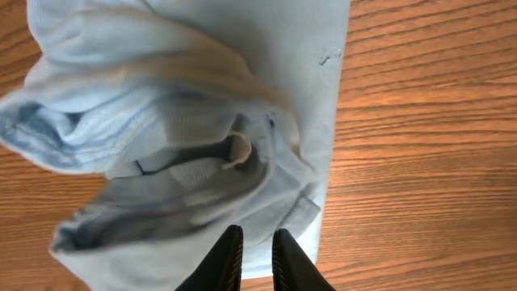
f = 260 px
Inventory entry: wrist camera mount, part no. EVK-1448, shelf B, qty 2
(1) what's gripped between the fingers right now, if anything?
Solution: Nothing between the fingers
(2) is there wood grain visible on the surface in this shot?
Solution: Yes, wood grain is visible
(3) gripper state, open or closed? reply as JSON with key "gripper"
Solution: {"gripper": "open"}
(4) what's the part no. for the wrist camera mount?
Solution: EVK-1448
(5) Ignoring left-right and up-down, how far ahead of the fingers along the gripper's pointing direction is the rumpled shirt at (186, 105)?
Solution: 0.070 m
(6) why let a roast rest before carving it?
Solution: Resting lets the juices settle back into the meat so fewer run out when it's cut.
